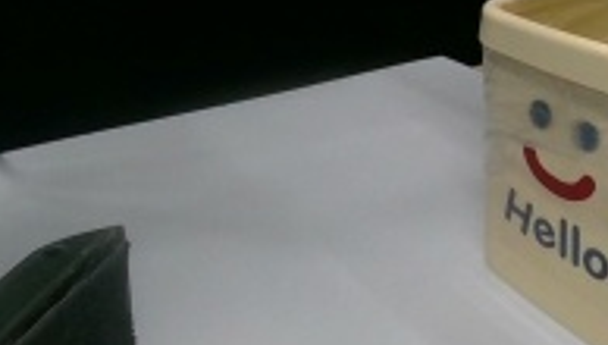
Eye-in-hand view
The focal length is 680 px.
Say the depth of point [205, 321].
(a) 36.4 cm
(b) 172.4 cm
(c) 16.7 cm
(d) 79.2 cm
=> a
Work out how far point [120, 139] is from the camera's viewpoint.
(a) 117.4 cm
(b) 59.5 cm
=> b
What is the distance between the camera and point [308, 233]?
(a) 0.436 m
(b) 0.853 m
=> a
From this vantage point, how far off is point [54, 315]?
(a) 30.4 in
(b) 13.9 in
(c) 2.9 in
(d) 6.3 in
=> c
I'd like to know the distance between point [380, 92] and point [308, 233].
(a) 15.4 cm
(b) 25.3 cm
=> b
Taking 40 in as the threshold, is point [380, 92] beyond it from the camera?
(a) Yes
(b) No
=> b
